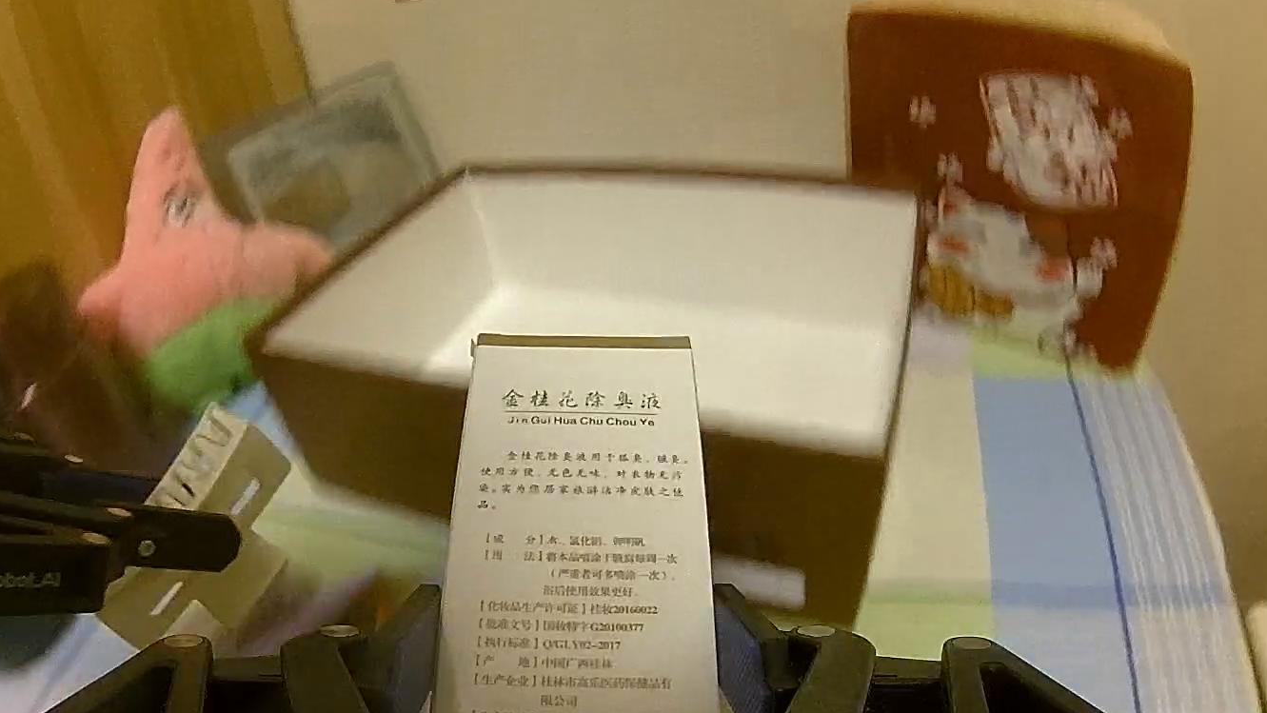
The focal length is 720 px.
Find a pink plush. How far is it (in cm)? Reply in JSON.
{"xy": [188, 257], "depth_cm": 47.7}
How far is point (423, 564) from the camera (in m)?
0.385
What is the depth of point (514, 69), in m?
0.666
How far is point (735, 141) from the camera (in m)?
0.653
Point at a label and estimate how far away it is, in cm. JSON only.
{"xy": [575, 665], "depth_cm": 11.9}
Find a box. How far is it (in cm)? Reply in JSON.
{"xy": [786, 278], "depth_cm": 46.8}
